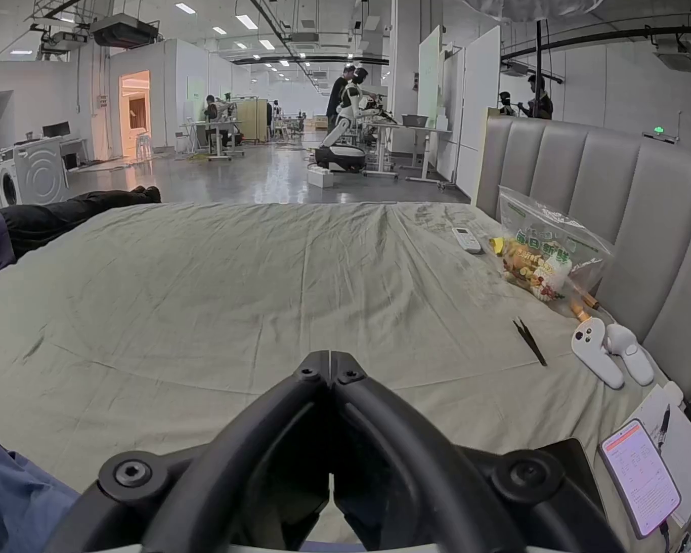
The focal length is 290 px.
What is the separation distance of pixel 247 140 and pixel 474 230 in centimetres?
704.9

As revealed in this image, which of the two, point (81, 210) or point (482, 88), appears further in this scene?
point (482, 88)

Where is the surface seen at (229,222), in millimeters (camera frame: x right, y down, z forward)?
(-343, -152, 794)

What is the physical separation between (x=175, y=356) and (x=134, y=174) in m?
5.394

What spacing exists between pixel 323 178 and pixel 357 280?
2.706 metres

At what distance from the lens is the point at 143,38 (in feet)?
12.976

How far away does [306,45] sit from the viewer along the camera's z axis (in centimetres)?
574.4

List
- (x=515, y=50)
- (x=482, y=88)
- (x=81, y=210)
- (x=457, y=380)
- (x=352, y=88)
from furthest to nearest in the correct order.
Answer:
(x=515, y=50)
(x=352, y=88)
(x=482, y=88)
(x=81, y=210)
(x=457, y=380)

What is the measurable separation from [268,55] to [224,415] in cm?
819.4

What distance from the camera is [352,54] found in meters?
5.642

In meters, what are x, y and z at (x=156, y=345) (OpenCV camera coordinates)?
(-0.275, 0.112, 0.361)

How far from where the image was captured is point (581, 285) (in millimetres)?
401

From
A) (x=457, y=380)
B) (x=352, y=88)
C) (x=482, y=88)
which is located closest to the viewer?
(x=457, y=380)

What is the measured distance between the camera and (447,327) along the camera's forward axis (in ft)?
1.457

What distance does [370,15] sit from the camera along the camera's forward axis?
4.935m

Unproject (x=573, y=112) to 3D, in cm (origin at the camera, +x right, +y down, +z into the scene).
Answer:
(628.3, -406.0, 523.1)

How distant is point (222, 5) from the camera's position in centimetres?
434.7

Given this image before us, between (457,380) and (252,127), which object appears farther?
(252,127)

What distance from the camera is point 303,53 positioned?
18.995ft

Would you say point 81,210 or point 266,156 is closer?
point 81,210

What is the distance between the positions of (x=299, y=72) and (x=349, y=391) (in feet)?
25.565

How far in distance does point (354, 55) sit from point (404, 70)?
2197mm

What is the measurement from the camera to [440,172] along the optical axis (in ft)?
12.616
